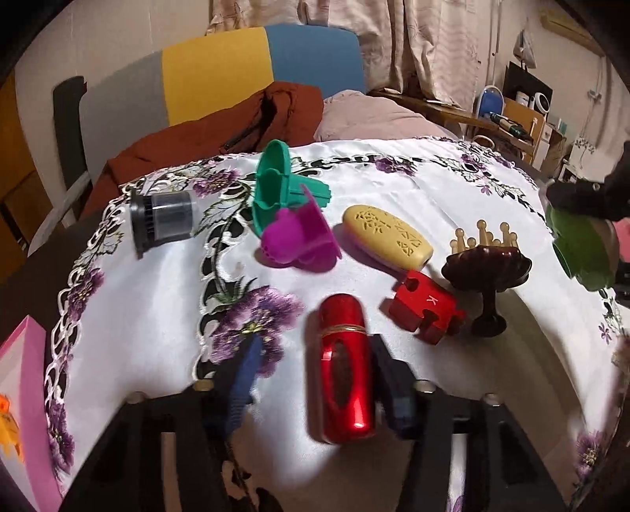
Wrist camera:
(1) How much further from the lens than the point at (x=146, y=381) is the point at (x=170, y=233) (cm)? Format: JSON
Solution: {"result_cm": 8}
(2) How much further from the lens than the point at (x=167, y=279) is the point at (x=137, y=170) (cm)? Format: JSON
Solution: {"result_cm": 27}
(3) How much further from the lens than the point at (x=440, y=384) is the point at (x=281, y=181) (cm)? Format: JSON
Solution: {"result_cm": 5}
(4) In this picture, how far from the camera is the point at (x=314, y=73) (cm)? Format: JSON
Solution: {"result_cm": 66}
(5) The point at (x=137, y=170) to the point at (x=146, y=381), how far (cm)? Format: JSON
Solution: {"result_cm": 57}
